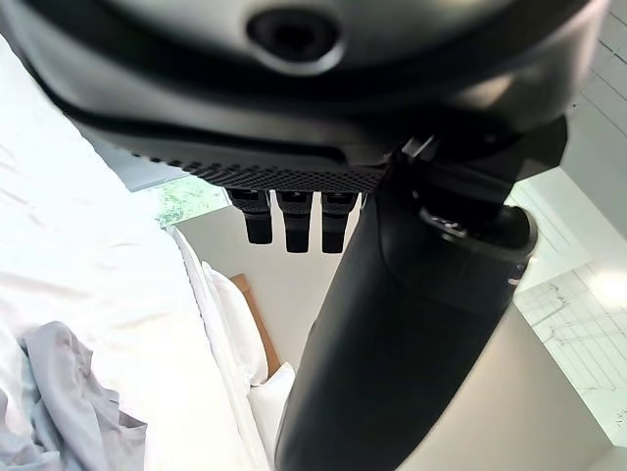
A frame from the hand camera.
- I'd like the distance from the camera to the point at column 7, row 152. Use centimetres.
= 42.4
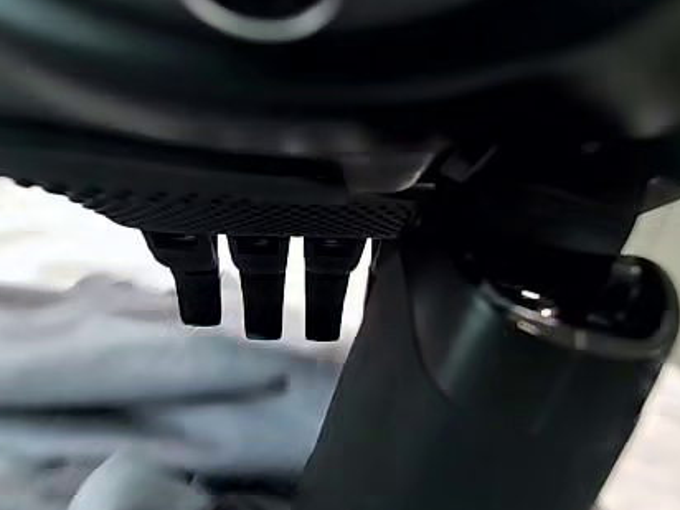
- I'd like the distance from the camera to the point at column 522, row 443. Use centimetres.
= 6.4
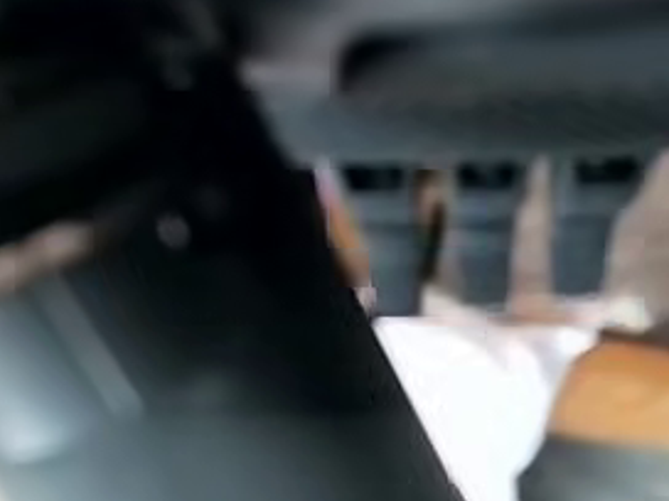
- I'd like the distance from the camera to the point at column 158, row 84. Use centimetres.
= 5.9
